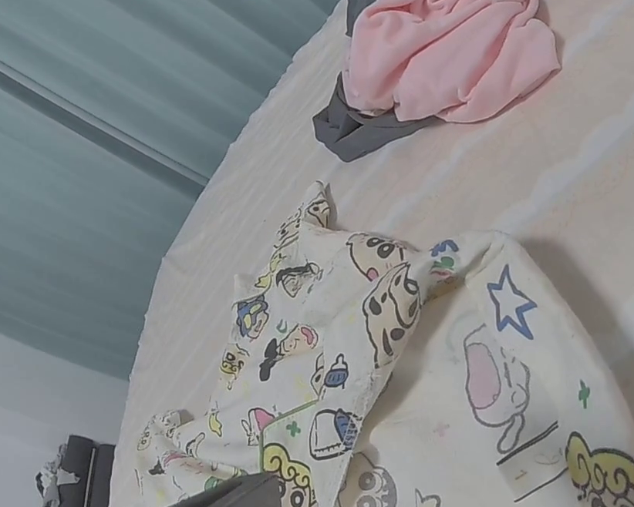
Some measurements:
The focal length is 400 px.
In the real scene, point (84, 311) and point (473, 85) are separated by 240.9 centimeters, point to point.
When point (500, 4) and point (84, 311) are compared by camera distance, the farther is point (84, 311).
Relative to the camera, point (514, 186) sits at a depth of 17.7 centimeters.
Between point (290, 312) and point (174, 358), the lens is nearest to point (290, 312).
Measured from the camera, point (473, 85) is 20.8 centimeters away.
